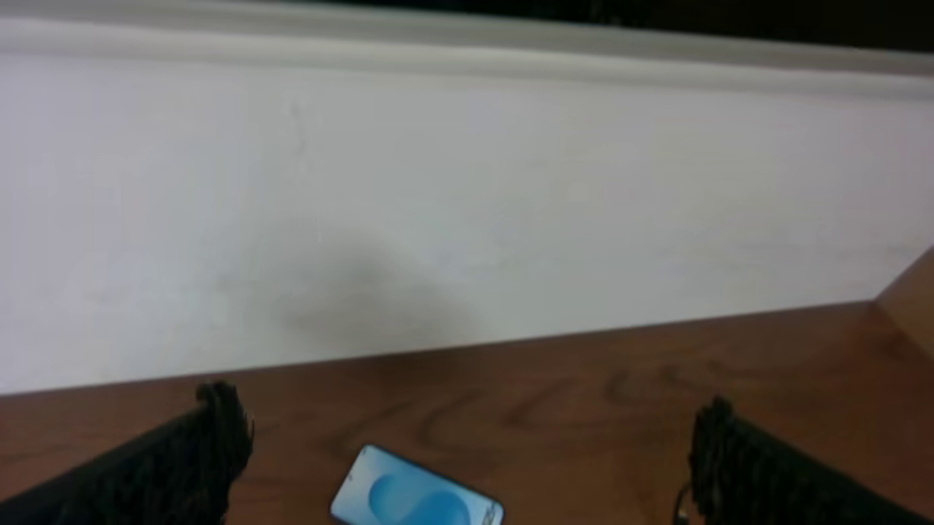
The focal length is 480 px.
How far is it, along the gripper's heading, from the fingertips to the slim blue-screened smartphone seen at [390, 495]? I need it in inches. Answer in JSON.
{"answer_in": 9.4}
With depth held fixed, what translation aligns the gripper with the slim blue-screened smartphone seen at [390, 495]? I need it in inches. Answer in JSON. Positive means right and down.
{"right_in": -3.0, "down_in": 13.0}
